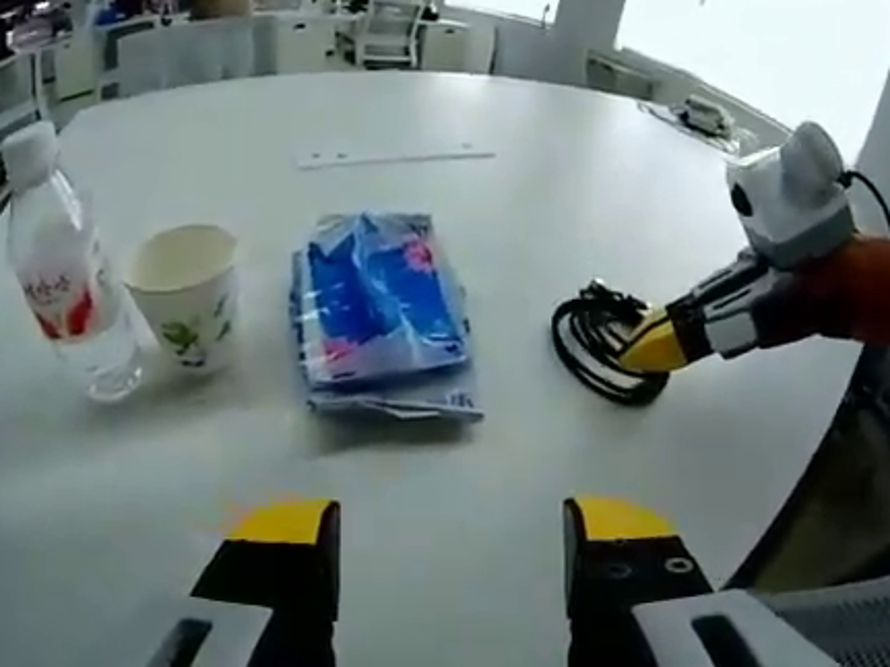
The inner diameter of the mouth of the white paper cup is 6.2 cm.
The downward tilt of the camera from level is 43°.
